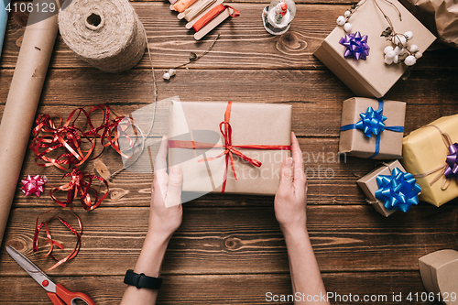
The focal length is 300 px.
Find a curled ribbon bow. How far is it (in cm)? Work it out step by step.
Pixel: (398, 190)
Endpoints: (376, 181), (418, 198)
Size in pixels = sqrt((418 - 376)^2 + (198 - 181)^2) = 45 px
True size ≈ 7.5 cm
Depth = focal length * true size / size in pixels = 300 * 7.5 / 45 = 50.0 cm
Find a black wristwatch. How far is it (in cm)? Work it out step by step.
Pixel: (142, 280)
Endpoints: (124, 277), (161, 284)
Size in pixels = sqrt((161 - 124)^2 + (284 - 277)^2) = 38 px
True size ≈ 6.1 cm
Depth = focal length * true size / size in pixels = 300 * 6.1 / 38 = 48.2 cm
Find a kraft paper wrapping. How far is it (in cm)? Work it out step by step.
Pixel: (242, 133)
Endpoints: (169, 138), (288, 145)
Size in pixels = sqrt((288 - 169)^2 + (145 - 138)^2) = 119 px
True size ≈ 19.4 cm
Depth = focal length * true size / size in pixels = 300 * 19.4 / 119 = 48.9 cm
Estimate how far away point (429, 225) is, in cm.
57.1
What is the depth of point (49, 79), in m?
0.56
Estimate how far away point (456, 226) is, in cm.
57.3
